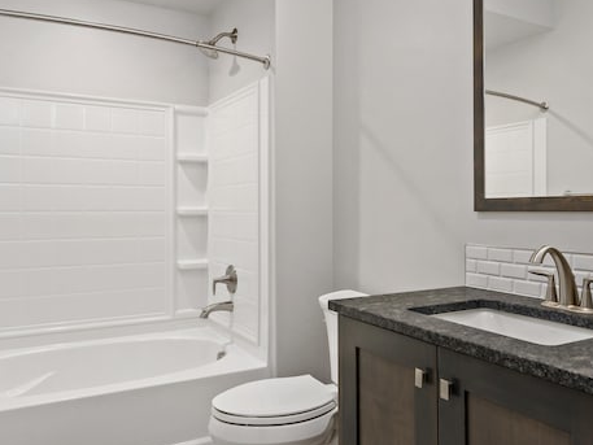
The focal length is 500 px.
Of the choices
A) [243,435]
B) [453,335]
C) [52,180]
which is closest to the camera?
[453,335]

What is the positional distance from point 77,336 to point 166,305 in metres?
0.54

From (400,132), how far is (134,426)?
1.73 m

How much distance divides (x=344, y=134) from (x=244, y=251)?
84 centimetres

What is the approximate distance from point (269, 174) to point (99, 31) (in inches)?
57.9

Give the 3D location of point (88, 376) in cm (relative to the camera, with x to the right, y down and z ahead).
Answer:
(-118, 88, 286)

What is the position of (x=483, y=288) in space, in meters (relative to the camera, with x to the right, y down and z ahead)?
(0.66, 0.23, 1.75)

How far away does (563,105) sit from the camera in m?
1.48

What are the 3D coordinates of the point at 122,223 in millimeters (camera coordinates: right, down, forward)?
(-1071, 8, 3085)

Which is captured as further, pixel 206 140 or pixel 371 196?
pixel 206 140

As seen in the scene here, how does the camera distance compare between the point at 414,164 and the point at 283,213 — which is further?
the point at 283,213

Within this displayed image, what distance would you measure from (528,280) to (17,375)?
256 cm

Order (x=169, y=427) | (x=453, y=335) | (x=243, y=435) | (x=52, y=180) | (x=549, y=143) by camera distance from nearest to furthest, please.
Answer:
(x=453, y=335)
(x=549, y=143)
(x=243, y=435)
(x=169, y=427)
(x=52, y=180)

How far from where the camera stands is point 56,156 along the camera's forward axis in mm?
2910

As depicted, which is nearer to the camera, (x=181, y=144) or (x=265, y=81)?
(x=265, y=81)

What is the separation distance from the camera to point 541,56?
155cm

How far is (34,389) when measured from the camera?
2692mm

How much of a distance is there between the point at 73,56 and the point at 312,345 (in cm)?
217

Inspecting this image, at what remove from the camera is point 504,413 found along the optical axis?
0.99 metres

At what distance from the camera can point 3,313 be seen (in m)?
2.78

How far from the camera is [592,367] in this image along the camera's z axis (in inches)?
34.4

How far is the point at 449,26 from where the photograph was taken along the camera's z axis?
6.24 ft

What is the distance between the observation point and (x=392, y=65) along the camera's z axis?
2.21 meters
